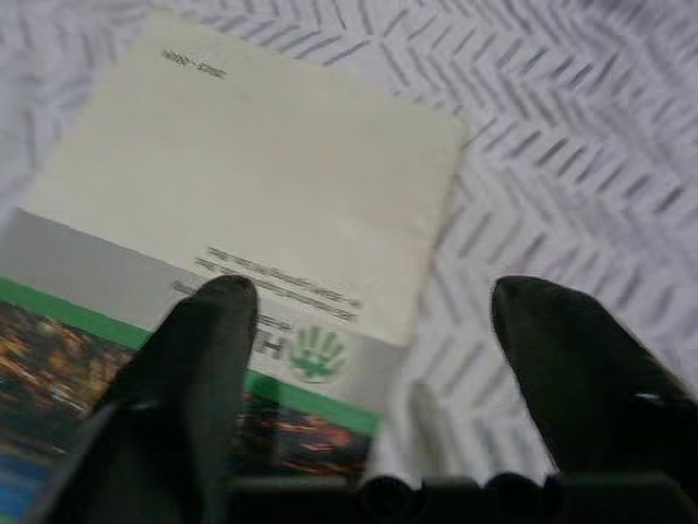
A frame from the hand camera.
how far away is the point at <265, 319> from the camera in this shot
Give it in meters. A rough figure will do. Format: JSON
Answer:
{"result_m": 0.21}
Looking from the camera, how much further away is the point at <211, 145> than the point at <12, 343>? Give it in meters. A rough figure will do. Format: JSON
Answer:
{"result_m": 0.04}
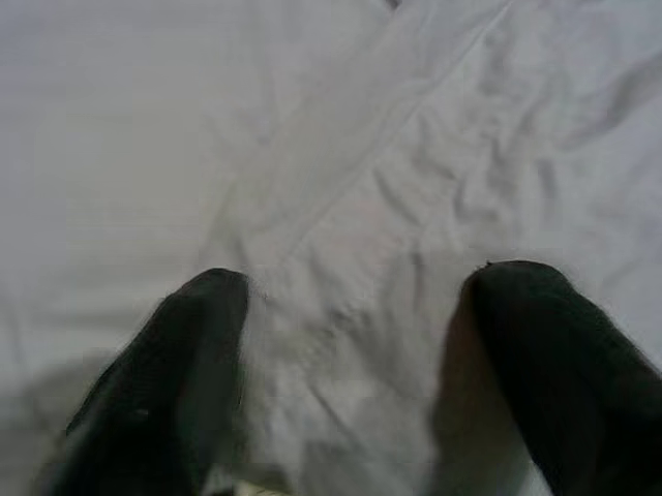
how far away is the point at <420, 423> from the camera in this shot
Give it in meters. A rough figure will do. Format: JSON
Answer:
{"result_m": 0.09}
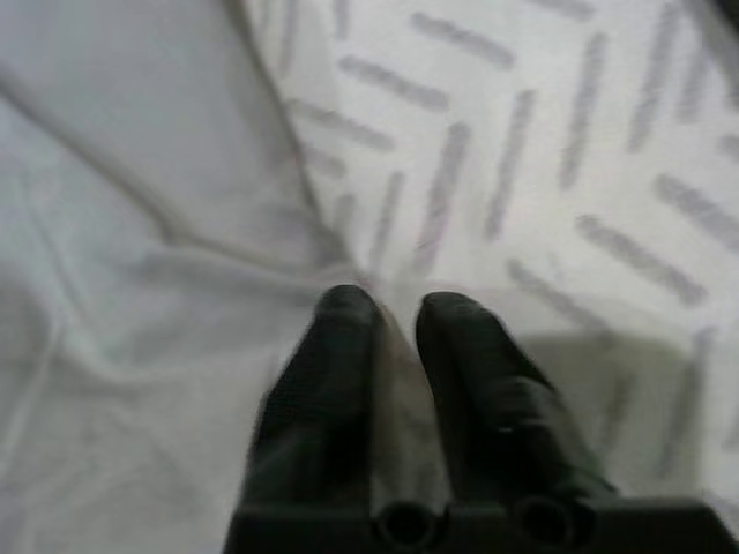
how far away is the point at <702, 92> from the camera in this shot
Give it in meters. A rough figure will do. Format: JSON
Answer:
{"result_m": 0.09}
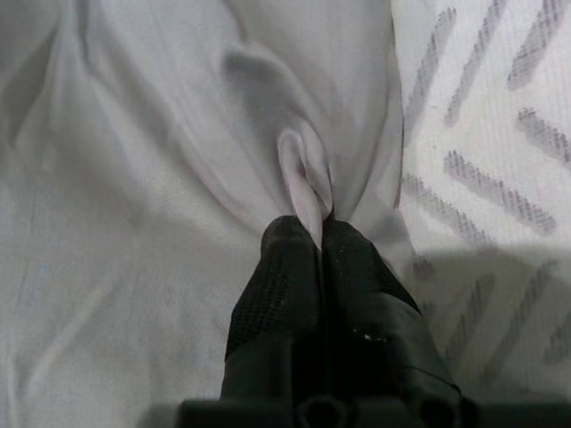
how far away is the point at <472, 291> from the camera in this shot
Give it in meters. A rough figure will do. Format: JSON
Answer:
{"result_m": 0.10}
